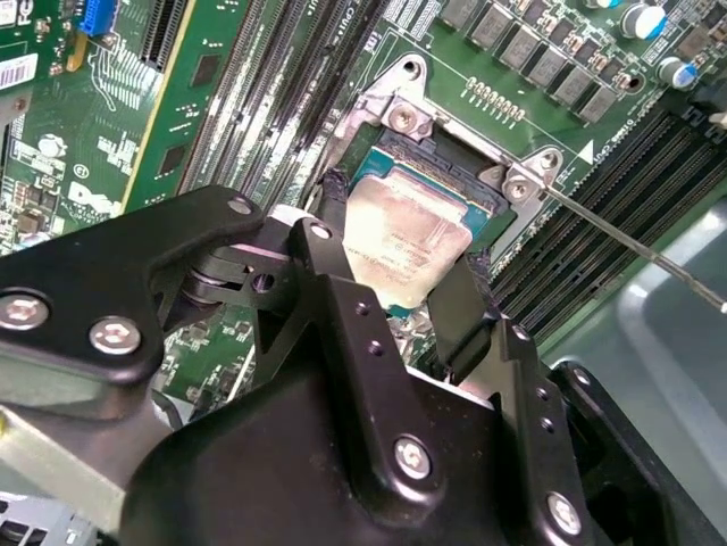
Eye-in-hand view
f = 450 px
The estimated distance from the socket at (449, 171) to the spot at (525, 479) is 11 cm.
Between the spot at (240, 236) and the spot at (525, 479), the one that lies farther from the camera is the spot at (240, 236).
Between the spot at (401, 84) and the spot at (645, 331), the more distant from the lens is the spot at (645, 331).
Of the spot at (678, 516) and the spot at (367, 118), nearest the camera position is the spot at (678, 516).
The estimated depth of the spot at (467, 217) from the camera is 15 cm.
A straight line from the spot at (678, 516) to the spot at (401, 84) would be 13 cm long.
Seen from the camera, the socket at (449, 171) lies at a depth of 15 cm.
